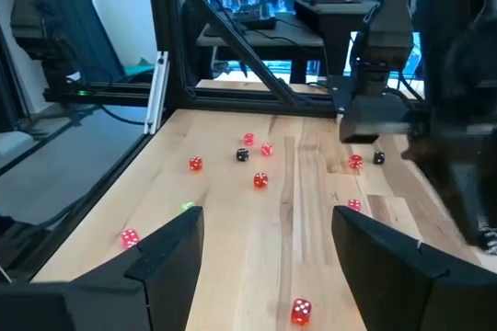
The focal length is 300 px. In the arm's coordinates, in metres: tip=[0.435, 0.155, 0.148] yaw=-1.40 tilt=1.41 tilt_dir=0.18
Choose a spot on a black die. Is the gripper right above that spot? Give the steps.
Black die: pixel (243, 152)
Spot straight below the gripper: below the picture
Error right in the picture ≈ -0.016 m
Error up in the picture ≈ 0.287 m
Picture right, in the arm's axes = (cos(yaw), sin(yaw)) = (cos(-1.40), sin(-1.40)) = (0.170, -0.985)
Picture up, in the arm's axes = (-sin(yaw), cos(yaw)) = (0.985, 0.170)
Move = error right · picture right + error up · picture up = -0.016 · (0.170, -0.985) + 0.287 · (0.985, 0.170) = (0.280, 0.065) m
Target = tip + move = (0.435, 0.155) + (0.280, 0.065) = (0.715, 0.220) m
Length of the move = √(0.280² + 0.065²) = 0.287 m
Lined up (within 0.02 m)? 0.287 ≥ 0.02, so no
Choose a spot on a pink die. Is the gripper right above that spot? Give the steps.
Pink die: pixel (266, 148)
Spot straight below the gripper: below the picture
Error right in the picture ≈ 0.017 m
Error up in the picture ≈ 0.303 m
Picture right, in the arm's axes = (cos(yaw), sin(yaw)) = (cos(-1.40), sin(-1.40)) = (0.170, -0.985)
Picture up, in the arm's axes = (-sin(yaw), cos(yaw)) = (0.985, 0.170)
Move = error right · picture right + error up · picture up = 0.017 · (0.170, -0.985) + 0.303 · (0.985, 0.170) = (0.301, 0.035) m
Target = tip + move = (0.435, 0.155) + (0.301, 0.035) = (0.736, 0.190) m
Length of the move = √(0.301² + 0.035²) = 0.303 m
Lined up (within 0.02 m)? 0.303 ≥ 0.02, so no
